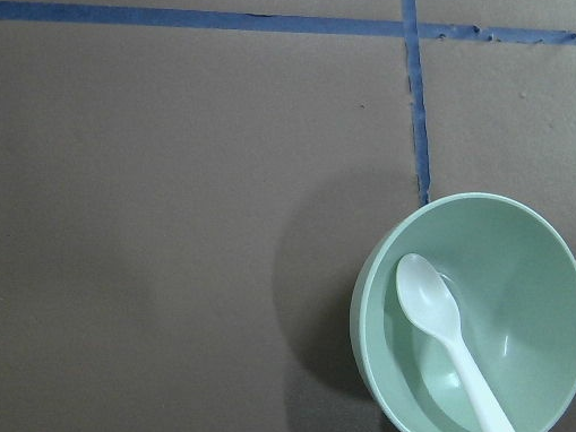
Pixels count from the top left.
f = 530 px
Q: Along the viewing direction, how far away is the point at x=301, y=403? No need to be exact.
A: Approximately 29cm.
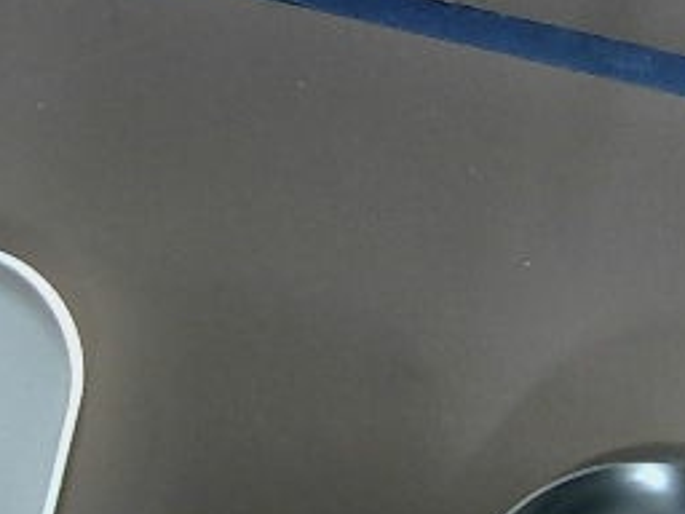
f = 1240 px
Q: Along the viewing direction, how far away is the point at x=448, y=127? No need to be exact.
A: Approximately 32cm.
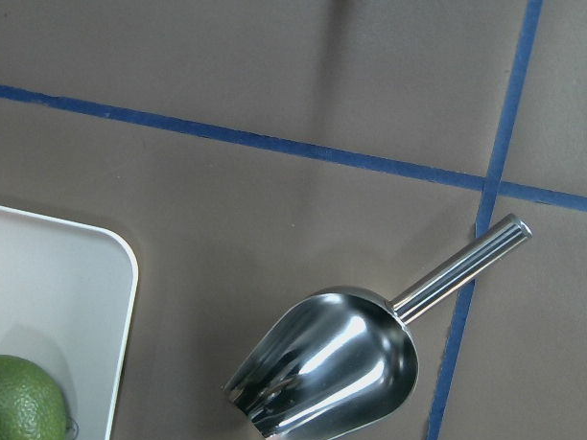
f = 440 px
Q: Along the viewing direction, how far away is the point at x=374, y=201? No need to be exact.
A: Approximately 32cm.
